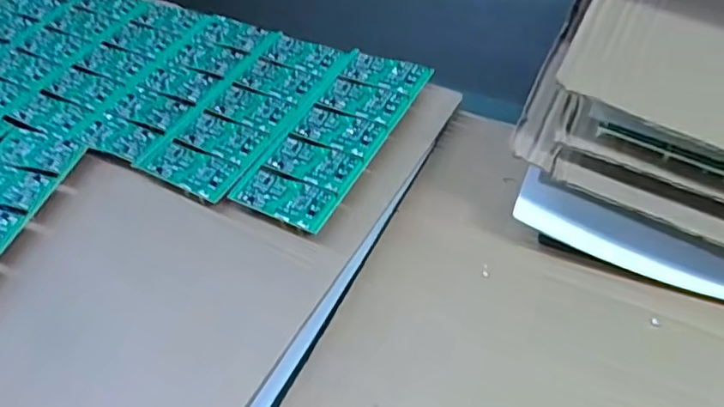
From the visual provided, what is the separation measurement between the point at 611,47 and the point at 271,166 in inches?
9.26

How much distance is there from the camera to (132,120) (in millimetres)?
486

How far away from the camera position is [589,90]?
33.6cm

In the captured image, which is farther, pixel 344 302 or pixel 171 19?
pixel 171 19

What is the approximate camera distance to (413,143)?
456 millimetres

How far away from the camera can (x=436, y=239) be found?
1.406ft

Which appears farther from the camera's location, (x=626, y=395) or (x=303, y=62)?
(x=303, y=62)

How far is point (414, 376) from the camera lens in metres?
0.361

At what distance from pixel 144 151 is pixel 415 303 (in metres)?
0.233

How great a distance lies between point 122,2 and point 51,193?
0.808 feet

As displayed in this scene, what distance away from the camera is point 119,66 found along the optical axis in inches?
20.86

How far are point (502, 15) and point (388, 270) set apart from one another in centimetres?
34.0

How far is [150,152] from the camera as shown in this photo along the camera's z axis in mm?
457

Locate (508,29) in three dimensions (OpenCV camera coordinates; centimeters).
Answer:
(14.5, -17.2, 60.4)

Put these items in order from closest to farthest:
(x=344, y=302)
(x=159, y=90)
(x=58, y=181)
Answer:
(x=344, y=302)
(x=58, y=181)
(x=159, y=90)

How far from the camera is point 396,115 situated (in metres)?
0.459

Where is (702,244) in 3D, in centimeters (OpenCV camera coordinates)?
(19.7, 2.4, 35.1)

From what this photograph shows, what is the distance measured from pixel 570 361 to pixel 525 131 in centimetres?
14.2

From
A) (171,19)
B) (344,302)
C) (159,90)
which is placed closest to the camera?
(344,302)

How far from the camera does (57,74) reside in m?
0.538

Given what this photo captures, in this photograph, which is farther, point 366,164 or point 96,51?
point 96,51

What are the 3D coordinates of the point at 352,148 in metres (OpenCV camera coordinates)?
(-0.007, -0.040, 0.442)

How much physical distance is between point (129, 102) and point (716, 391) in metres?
0.460
